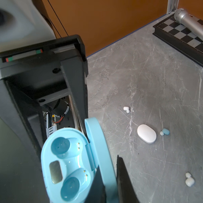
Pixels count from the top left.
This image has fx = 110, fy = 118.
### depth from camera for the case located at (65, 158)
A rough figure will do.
Looks like 4in.

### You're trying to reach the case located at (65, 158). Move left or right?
left

